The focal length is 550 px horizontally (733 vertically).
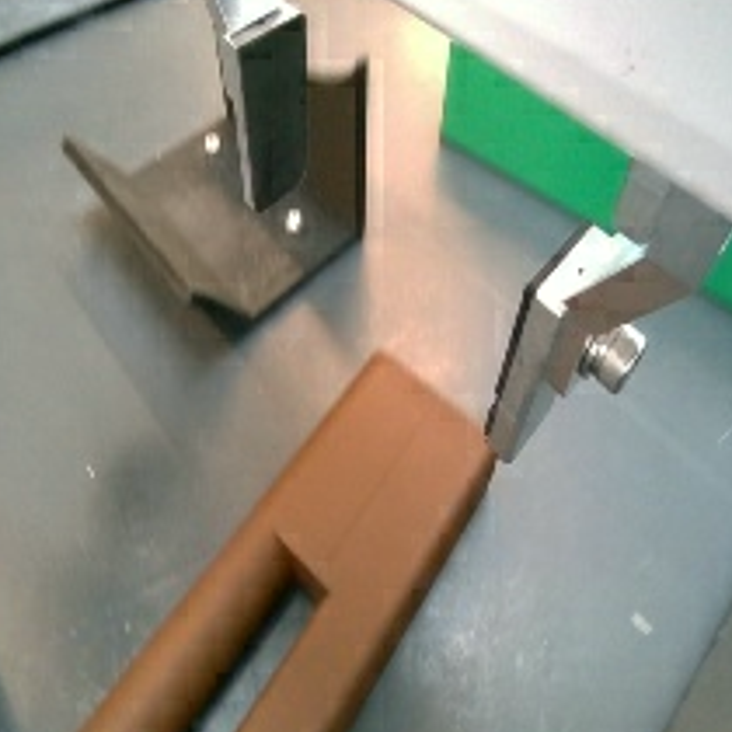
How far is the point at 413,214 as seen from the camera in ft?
1.032

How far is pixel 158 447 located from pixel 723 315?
0.278m

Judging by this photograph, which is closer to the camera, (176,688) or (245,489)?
(176,688)

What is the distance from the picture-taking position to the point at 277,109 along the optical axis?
16.1 cm

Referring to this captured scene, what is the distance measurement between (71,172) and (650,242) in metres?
0.335

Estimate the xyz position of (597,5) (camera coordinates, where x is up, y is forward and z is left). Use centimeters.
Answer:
(3.1, 6.4, -2.6)

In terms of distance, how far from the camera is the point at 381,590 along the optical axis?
0.586ft

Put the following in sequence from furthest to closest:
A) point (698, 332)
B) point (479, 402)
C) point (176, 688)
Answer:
point (698, 332) → point (479, 402) → point (176, 688)

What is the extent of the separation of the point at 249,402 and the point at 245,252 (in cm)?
7.0

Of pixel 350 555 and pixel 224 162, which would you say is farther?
pixel 224 162

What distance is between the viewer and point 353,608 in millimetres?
176

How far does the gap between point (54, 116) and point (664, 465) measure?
1.281 feet

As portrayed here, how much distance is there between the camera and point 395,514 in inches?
7.60

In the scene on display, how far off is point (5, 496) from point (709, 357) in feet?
1.053

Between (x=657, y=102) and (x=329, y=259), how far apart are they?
0.232 metres

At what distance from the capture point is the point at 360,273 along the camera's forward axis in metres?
0.289

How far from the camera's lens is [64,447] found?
231mm

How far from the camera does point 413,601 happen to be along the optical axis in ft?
0.606

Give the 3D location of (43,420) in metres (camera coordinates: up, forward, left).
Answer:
(-0.018, 0.238, 0.145)

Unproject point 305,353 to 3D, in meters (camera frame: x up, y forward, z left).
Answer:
(0.004, 0.261, 0.029)

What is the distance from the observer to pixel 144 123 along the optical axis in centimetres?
35.7

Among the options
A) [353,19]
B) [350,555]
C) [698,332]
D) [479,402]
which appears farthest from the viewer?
[353,19]

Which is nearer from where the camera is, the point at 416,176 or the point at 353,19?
the point at 416,176
